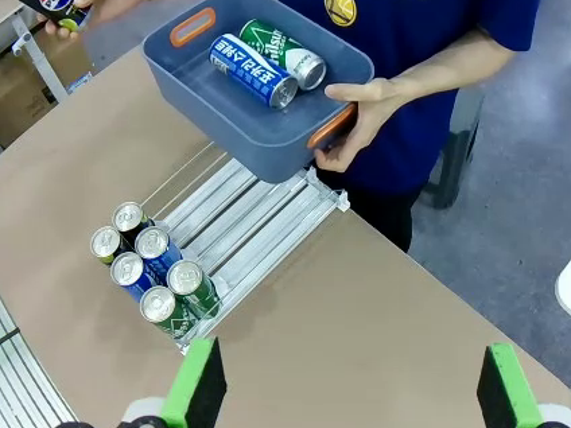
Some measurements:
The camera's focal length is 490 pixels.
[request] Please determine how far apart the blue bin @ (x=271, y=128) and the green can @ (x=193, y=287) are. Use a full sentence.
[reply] The Euclidean distance from the blue bin @ (x=271, y=128) to the green can @ (x=193, y=287) measures 9.5 inches.
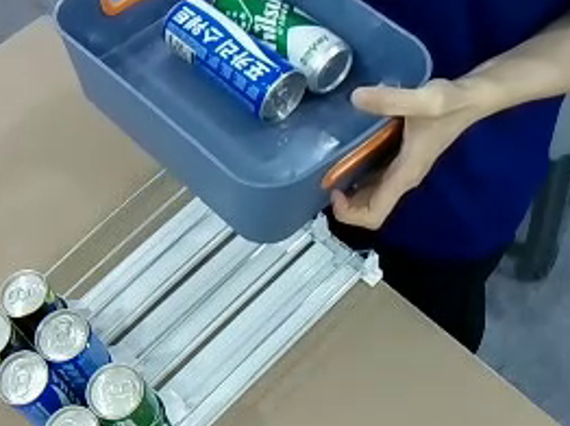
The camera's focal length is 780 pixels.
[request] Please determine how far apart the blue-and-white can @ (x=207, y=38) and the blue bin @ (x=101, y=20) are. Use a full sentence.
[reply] The Euclidean distance from the blue-and-white can @ (x=207, y=38) to the blue bin @ (x=101, y=20) measures 4.3 inches.
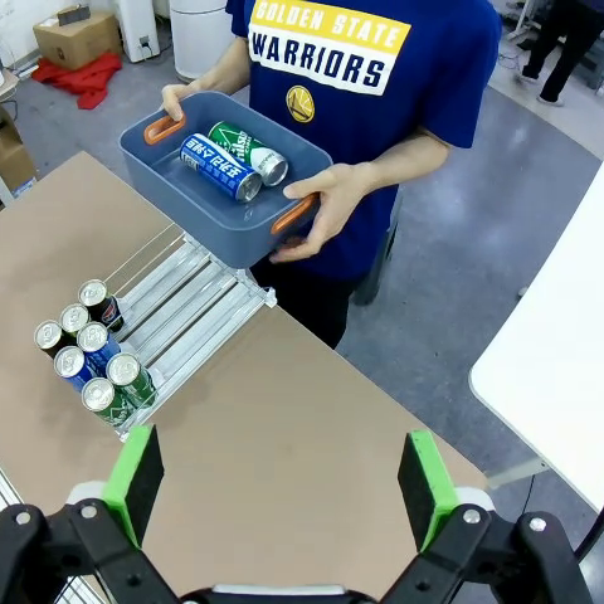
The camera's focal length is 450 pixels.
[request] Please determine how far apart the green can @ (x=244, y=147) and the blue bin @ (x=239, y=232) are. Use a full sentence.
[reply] The Euclidean distance from the green can @ (x=244, y=147) to the blue bin @ (x=239, y=232) measures 7.2 inches.
